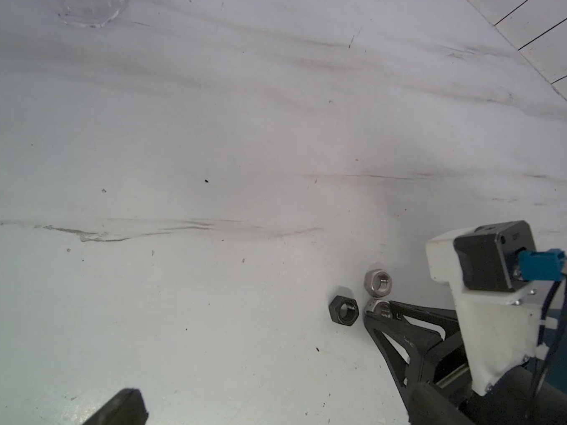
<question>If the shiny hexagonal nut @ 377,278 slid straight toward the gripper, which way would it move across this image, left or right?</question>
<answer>left</answer>
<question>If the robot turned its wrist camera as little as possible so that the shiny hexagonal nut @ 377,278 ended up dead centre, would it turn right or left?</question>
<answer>right</answer>
